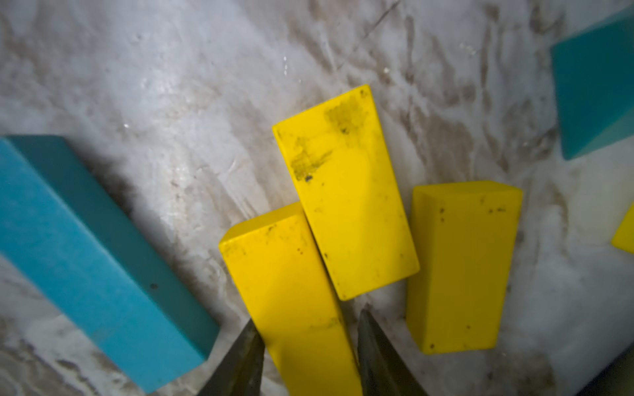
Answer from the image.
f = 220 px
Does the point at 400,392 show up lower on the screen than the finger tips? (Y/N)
Y

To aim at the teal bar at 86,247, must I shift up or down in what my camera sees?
up

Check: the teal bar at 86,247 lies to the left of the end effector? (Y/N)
Y

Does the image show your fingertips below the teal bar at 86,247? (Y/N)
Y

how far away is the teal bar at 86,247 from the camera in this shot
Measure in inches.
2.7

